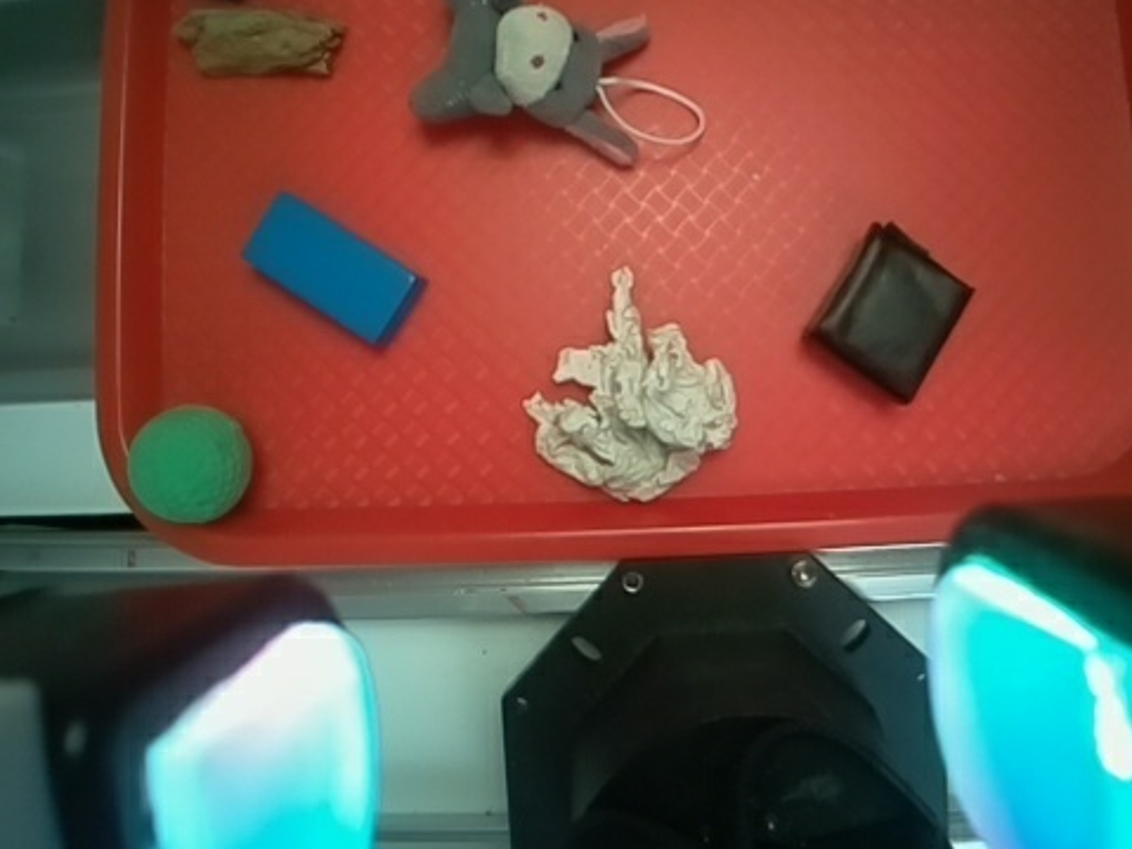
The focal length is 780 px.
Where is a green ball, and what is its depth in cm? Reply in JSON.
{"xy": [190, 464], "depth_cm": 25.3}
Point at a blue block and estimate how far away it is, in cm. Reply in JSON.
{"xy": [334, 266], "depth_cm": 27.9}
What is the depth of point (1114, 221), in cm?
29.2
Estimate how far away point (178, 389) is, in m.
0.282
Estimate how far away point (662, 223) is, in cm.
28.9
